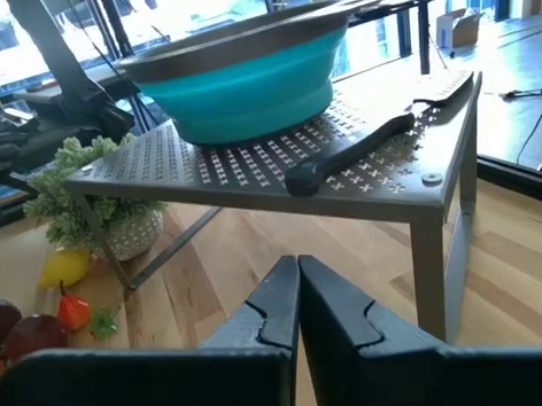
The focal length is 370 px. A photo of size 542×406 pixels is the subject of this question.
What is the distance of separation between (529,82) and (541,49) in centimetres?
93.3

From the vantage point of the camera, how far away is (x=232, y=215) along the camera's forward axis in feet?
1.59

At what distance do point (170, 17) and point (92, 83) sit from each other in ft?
10.31

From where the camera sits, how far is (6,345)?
12.29 inches

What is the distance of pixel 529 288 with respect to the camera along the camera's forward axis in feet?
0.92

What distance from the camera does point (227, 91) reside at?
0.24 meters

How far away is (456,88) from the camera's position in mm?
271

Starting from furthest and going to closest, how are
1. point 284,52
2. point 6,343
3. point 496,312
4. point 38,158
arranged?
1. point 38,158
2. point 6,343
3. point 496,312
4. point 284,52

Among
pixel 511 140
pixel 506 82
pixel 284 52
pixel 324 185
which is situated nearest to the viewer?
pixel 324 185

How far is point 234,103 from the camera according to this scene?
0.25 m

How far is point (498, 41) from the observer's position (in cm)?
407.9

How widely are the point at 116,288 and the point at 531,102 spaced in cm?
307.3

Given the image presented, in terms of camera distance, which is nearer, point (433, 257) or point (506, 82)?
point (433, 257)

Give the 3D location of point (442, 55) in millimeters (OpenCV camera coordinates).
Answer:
(1867, -1606, 4049)

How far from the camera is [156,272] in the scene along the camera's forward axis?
414mm

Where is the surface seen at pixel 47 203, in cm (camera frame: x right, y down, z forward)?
(-23.0, 0.1, 37.7)

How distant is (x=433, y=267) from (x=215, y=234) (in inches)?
12.12

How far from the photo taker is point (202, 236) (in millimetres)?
457

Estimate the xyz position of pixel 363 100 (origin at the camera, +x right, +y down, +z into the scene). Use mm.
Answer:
(79, -88, 320)

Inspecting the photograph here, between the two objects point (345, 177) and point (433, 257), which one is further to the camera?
point (345, 177)

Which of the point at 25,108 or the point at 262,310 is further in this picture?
the point at 25,108

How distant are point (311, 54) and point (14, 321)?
0.36 metres

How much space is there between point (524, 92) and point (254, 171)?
3.27 meters
